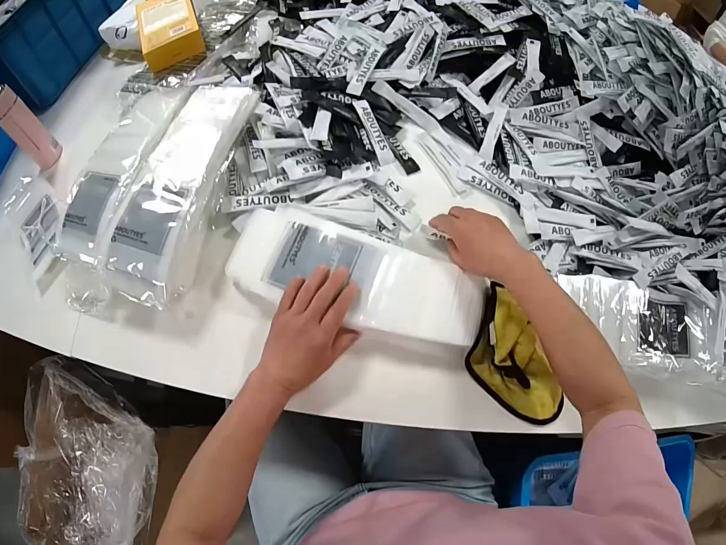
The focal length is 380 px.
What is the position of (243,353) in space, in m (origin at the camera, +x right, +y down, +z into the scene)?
(-0.150, 0.100, 0.453)

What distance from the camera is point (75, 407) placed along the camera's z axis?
64.9cm

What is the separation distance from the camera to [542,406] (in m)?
0.428

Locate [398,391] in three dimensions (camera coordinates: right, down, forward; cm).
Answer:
(4.3, 14.5, 45.0)

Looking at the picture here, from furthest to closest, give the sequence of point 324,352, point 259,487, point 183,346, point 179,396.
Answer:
point 179,396, point 259,487, point 183,346, point 324,352

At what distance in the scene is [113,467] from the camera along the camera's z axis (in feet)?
1.791

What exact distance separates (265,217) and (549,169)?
0.427 m

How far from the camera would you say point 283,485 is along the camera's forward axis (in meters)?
0.518

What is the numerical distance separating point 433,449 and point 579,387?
0.801 ft

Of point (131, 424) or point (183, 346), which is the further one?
point (131, 424)

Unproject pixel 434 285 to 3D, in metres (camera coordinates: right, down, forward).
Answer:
(0.086, 0.016, 0.452)

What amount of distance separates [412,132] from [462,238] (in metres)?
0.241

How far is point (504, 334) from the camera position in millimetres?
437

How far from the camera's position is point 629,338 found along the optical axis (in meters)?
0.409

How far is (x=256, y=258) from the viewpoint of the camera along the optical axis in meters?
0.468

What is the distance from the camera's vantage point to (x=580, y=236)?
0.494m

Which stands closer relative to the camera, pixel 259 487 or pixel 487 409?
pixel 487 409

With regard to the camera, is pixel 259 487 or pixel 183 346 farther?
pixel 259 487

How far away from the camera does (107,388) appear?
23.22 inches

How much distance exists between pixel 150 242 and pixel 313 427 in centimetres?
40.0

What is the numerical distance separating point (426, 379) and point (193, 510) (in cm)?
30.5

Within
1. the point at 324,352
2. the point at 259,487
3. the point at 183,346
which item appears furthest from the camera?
the point at 259,487

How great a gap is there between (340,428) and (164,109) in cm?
62.3
